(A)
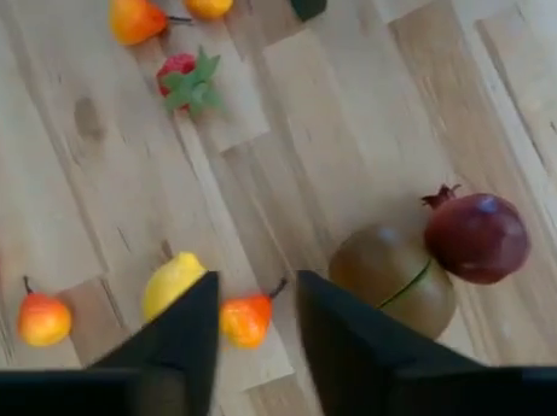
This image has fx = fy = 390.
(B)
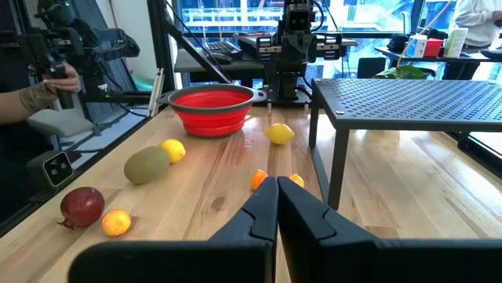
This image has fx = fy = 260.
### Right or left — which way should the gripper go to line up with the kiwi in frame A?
Right

